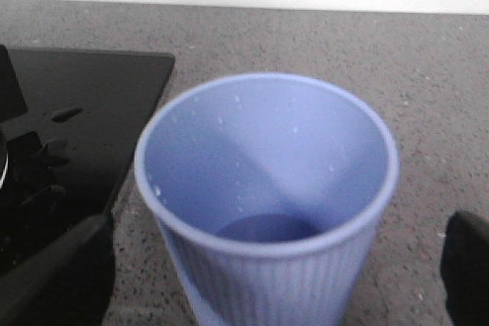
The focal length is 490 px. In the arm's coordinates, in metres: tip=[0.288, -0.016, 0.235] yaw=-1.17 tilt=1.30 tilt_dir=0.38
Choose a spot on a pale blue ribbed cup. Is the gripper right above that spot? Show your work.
Pale blue ribbed cup: pixel (267, 217)
Where the gripper would land: below the picture
Error right in the picture ≈ -0.005 m
Error up in the picture ≈ 0.074 m
Picture right, in the arm's axes = (cos(yaw), sin(yaw)) = (cos(-1.17), sin(-1.17)) = (0.390, -0.921)
Picture up, in the arm's axes = (-sin(yaw), cos(yaw)) = (0.921, 0.390)
Move = error right · picture right + error up · picture up = -0.005 · (0.390, -0.921) + 0.074 · (0.921, 0.390) = (0.066, 0.033) m
Target = tip + move = (0.288, -0.016) + (0.066, 0.033) = (0.354, 0.017) m
Length of the move = √(0.066² + 0.033²) = 0.074 m
Lined up (within 0.02 m)? 0.074 ≥ 0.02, so no
